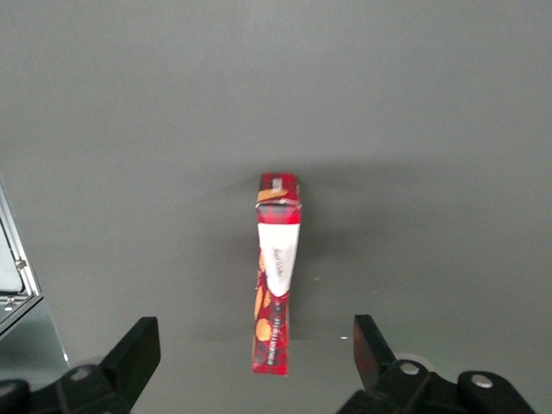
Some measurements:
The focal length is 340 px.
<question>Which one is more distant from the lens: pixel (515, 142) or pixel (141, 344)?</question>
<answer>pixel (515, 142)</answer>
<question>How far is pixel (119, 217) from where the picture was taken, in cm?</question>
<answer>42.7 centimetres</answer>
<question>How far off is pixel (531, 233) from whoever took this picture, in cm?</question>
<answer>41.4 centimetres</answer>
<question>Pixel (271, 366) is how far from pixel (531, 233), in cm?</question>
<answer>35.7 centimetres</answer>
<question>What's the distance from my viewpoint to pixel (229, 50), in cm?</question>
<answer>35.1 centimetres</answer>
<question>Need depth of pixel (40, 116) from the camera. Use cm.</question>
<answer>38.4 centimetres</answer>
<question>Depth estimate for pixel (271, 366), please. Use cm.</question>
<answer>37.2 centimetres</answer>
